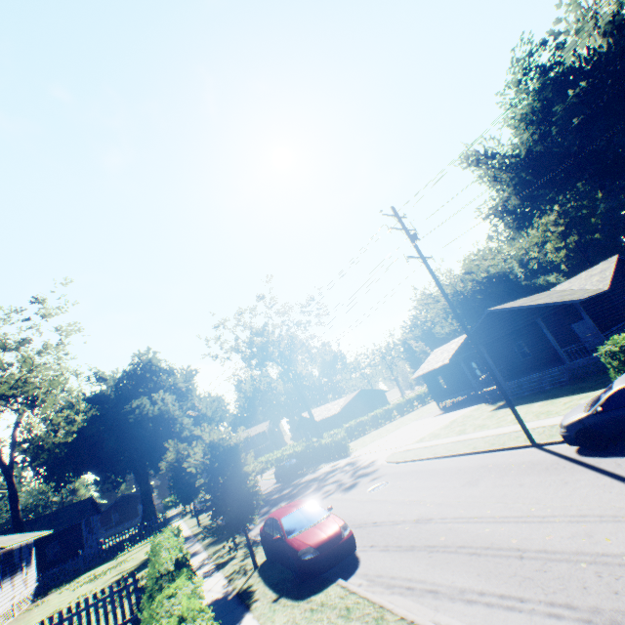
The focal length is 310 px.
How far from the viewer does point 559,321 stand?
998 inches

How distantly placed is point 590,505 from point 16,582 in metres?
35.8

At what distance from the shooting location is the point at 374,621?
603 cm

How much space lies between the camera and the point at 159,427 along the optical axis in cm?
4800

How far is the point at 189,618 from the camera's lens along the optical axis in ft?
18.3

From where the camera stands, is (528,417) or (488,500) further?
(528,417)

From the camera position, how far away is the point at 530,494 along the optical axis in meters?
8.47

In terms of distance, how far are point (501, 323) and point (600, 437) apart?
16428mm

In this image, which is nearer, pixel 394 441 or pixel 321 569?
pixel 321 569

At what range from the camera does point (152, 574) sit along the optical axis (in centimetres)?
948

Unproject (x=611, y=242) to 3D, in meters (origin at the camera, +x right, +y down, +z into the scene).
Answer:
(57.68, -13.46, 60.22)

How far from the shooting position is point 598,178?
1320 inches

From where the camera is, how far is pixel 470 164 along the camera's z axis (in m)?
46.7

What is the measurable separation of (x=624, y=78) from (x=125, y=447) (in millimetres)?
72709

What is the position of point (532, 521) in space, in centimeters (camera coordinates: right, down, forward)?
(508, 484, 721)

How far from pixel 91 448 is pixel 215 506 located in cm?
4348

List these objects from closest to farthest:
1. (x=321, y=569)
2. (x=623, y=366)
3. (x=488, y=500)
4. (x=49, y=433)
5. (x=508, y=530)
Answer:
(x=508, y=530)
(x=321, y=569)
(x=488, y=500)
(x=623, y=366)
(x=49, y=433)

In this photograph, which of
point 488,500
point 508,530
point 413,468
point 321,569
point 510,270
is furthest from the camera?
point 510,270

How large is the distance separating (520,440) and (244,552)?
42.1 feet

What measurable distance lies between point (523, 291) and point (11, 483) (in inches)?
2937

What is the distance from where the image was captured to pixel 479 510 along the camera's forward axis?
28.9ft

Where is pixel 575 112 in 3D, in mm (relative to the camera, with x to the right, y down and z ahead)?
(27897, -21169, 33125)

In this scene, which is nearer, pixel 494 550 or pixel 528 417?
pixel 494 550
